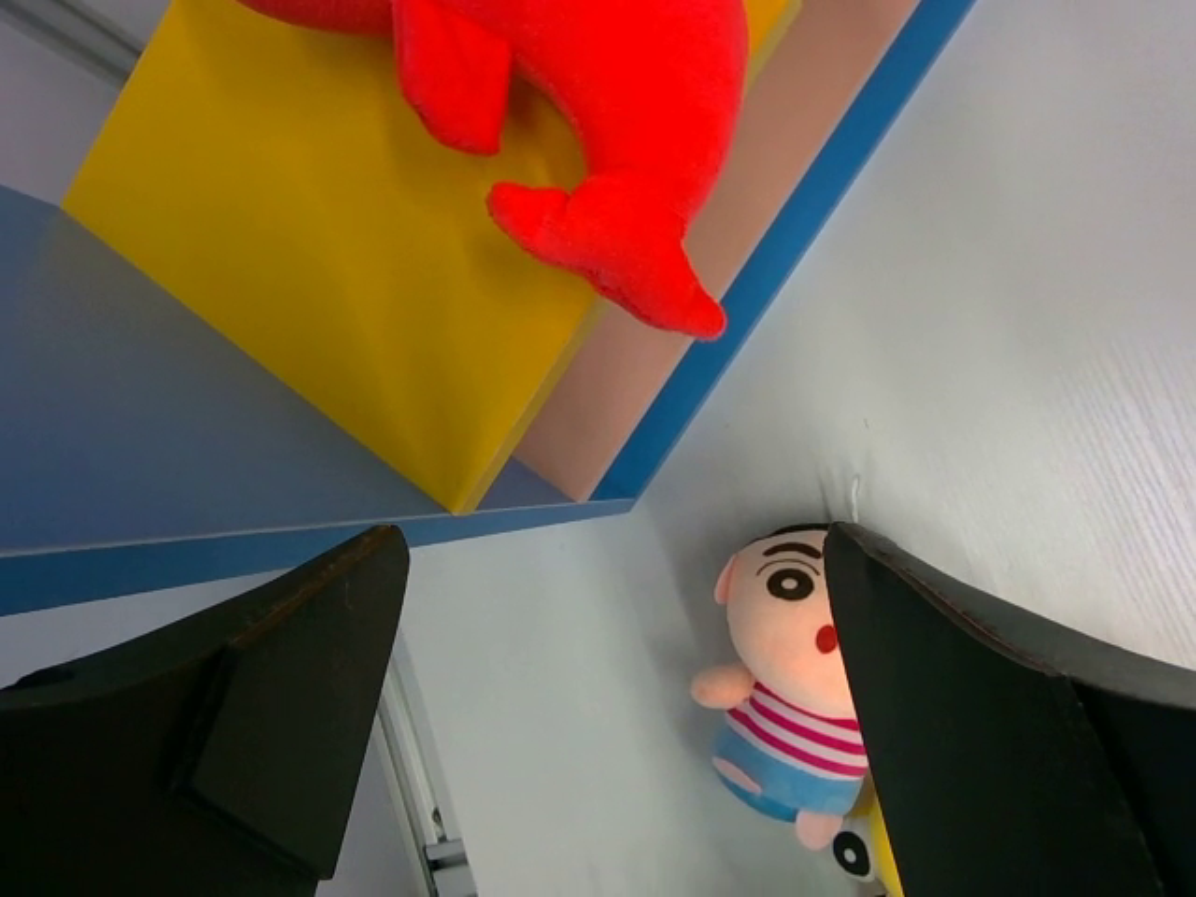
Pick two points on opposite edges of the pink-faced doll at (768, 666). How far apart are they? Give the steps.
Physical size ≈ 15.9 cm
Edge pixels: (747, 548), (799, 839)
Apparent size = √((799 − 747)² + (839 − 548)²) = 296 px
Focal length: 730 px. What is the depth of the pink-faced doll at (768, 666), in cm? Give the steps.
Distance = focal length × physical size ÷ apparent size = 730 × 15.9 ÷ 296 = 39.2 cm
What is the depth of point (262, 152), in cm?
24.9
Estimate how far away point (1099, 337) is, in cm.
42.5
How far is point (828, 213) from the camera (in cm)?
46.5
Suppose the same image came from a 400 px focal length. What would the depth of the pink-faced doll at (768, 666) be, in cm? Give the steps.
Distance = focal length × physical size ÷ apparent size = 400 × 15.9 ÷ 296 = 21.5 cm
